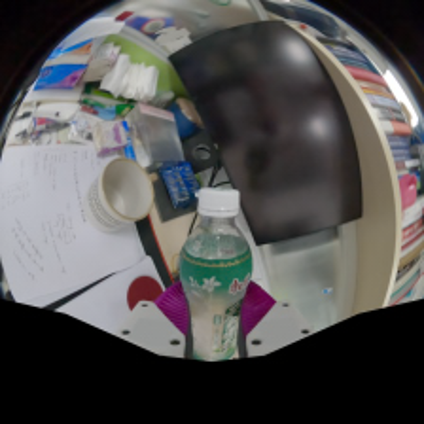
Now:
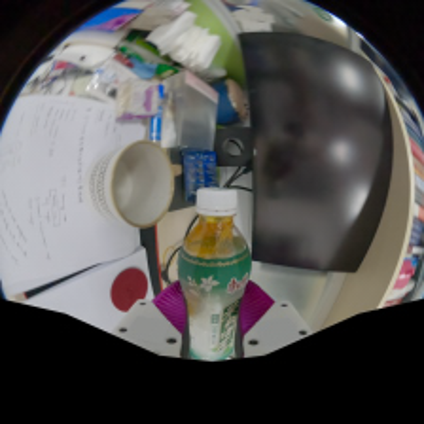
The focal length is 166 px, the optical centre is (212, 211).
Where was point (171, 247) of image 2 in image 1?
[177, 254]
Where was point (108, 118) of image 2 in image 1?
[91, 155]
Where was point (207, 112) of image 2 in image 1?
[168, 131]
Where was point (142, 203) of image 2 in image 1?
[134, 210]
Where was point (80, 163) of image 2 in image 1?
[78, 192]
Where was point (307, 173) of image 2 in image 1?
[267, 144]
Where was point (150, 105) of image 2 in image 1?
[120, 137]
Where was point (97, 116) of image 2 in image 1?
[82, 156]
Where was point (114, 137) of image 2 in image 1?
[100, 169]
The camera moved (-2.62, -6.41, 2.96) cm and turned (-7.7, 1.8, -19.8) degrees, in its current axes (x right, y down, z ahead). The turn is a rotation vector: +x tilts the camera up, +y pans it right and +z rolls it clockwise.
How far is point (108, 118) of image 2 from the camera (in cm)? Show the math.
Match in image 1: (91, 155)
Lens distortion: too large to triangulate
Depth by eye ≈ 16.3 cm
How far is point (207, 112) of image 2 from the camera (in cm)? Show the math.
Match in image 1: (168, 131)
Lens distortion: too large to triangulate
Depth by eye ≈ 29.5 cm
